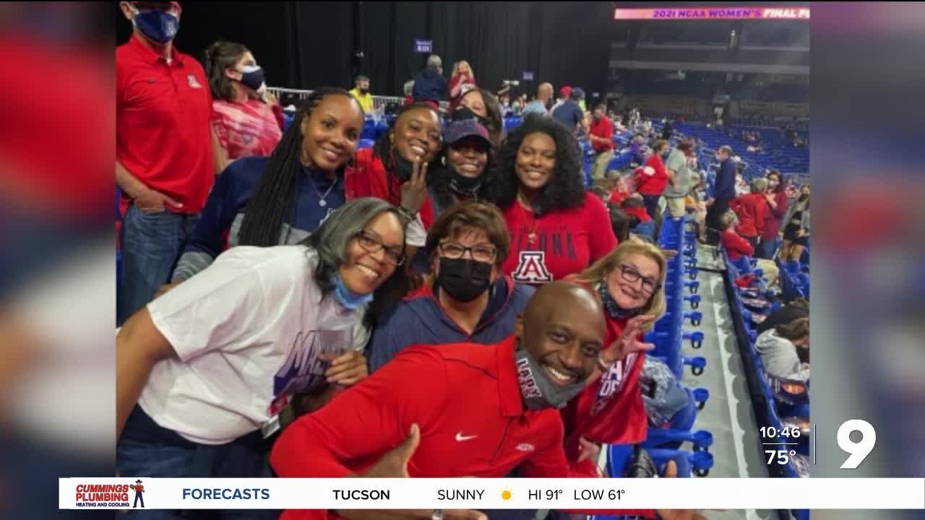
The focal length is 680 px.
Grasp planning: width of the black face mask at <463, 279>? 0.4 ft
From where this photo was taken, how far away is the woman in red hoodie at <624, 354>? 5.6 ft
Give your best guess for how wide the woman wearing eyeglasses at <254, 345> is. 1.3 ft
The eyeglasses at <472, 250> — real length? 0.4 ft
